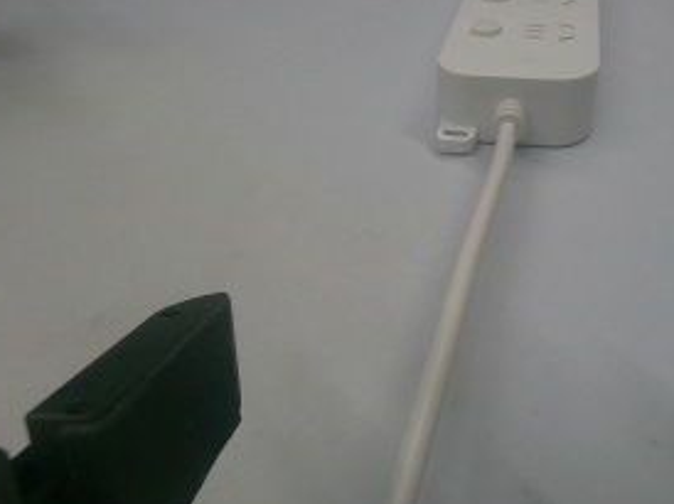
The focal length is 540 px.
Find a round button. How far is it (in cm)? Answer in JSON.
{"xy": [485, 28], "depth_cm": 24.1}
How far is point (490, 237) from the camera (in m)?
0.19
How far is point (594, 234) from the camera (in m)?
0.19
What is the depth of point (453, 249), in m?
0.19
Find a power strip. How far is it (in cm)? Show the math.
Location: (520, 47)
Opposite edges: (441, 70), (596, 70)
Size in the image = 596 − 441 = 155 px
Real size ≈ 6.2 cm
Distance from the camera = focal length × real size / size in the image = 540 × 6.2 / 155 = 21.6 cm
